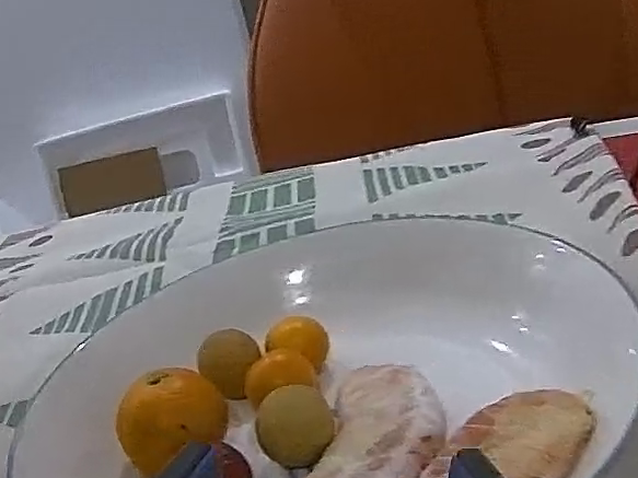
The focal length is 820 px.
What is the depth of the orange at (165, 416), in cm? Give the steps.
True size ≈ 3.7 cm
Endpoints: (120, 443), (214, 388)
Apparent size = sqrt((214 - 120)^2 + (443 - 388)^2) = 109 px
Distance from the camera = focal length * true size / apparent size = 820 * 3.7 / 109 = 27.8 cm
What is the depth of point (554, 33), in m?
0.757
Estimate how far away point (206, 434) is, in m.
0.263
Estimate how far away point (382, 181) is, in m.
0.486
